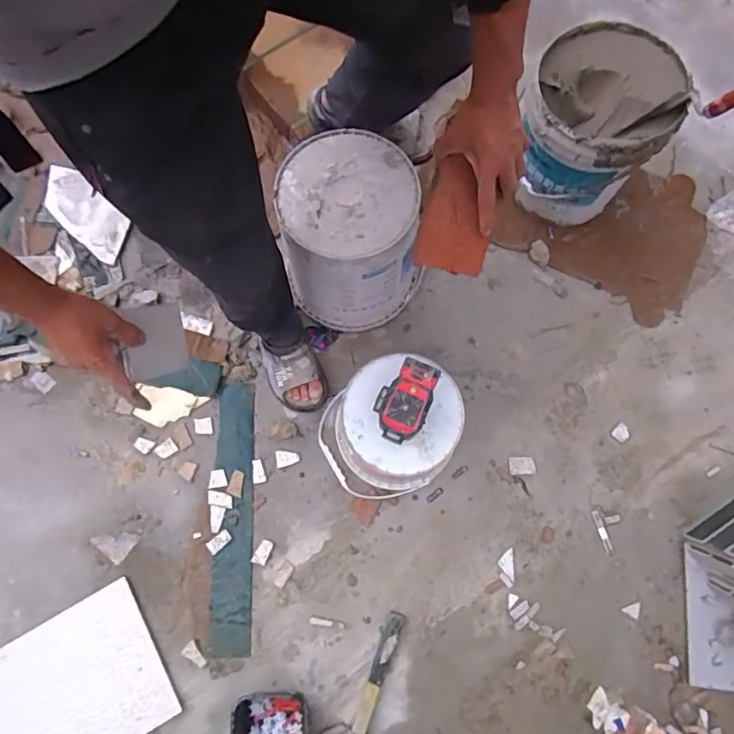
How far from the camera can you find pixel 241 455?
47.68 inches

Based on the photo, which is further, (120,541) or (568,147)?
(120,541)

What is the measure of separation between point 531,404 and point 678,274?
20.51 inches

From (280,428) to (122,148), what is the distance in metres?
0.791

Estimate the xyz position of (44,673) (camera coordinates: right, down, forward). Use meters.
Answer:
(-0.670, 0.638, 1.072)

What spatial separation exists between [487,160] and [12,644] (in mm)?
1281

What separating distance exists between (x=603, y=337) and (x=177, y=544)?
3.666ft

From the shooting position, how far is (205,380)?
124.0cm

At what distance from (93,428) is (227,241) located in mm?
802

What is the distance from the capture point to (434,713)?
1071 millimetres

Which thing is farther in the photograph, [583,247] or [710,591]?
[583,247]

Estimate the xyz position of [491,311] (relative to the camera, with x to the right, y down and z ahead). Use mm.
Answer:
(304, -137, 1263)

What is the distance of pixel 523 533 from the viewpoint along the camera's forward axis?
1.147 metres

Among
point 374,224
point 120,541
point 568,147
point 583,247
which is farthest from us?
point 583,247

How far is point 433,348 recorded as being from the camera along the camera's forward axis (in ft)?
4.129

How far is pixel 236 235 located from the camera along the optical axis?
2.185 ft

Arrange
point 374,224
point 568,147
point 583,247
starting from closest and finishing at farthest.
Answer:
point 374,224 < point 568,147 < point 583,247

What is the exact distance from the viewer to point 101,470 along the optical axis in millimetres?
1210

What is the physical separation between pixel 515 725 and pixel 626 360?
33.11 inches

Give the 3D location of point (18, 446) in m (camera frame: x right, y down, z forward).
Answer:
(-0.821, 0.188, 1.215)

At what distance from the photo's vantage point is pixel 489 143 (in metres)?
0.584

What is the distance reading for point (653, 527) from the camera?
114.2 centimetres
